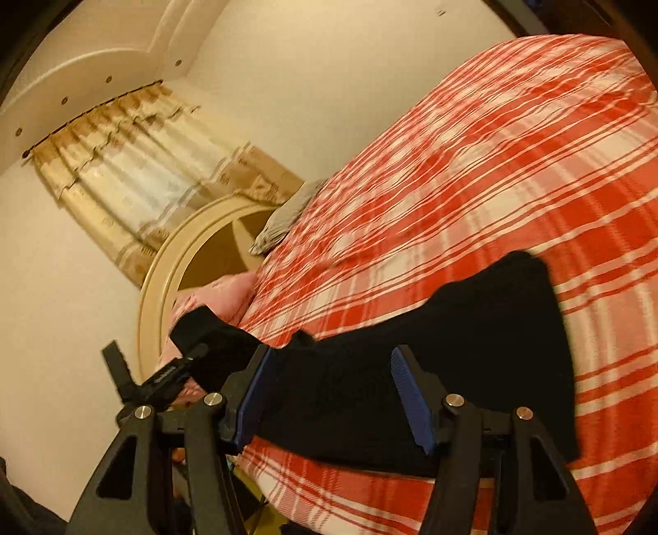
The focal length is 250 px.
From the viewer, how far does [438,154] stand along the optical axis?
430 millimetres

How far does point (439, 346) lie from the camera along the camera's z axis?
18.8 cm

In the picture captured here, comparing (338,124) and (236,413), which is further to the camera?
(338,124)

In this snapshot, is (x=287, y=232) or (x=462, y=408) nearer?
(x=462, y=408)

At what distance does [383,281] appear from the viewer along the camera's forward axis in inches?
13.26

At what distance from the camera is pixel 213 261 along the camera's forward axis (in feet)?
4.37

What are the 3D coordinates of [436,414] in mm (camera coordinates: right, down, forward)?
(33, 42, 68)

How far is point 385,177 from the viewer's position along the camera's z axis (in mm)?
628

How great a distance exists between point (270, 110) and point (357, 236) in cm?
200.8

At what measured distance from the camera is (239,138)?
176.6cm

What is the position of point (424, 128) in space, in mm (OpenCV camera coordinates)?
(287, -478, 635)

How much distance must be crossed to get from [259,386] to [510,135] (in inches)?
16.85

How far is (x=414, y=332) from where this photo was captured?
8.68 inches

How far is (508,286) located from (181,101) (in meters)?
2.60

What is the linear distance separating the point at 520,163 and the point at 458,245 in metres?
0.14

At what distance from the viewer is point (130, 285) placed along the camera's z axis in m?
1.02

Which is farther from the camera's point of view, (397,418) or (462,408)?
(397,418)

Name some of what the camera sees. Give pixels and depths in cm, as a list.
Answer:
- headboard [173,264]: 116.7 cm
- pants [473,350]: 15.9 cm
- bedspread [494,165]: 25.9 cm
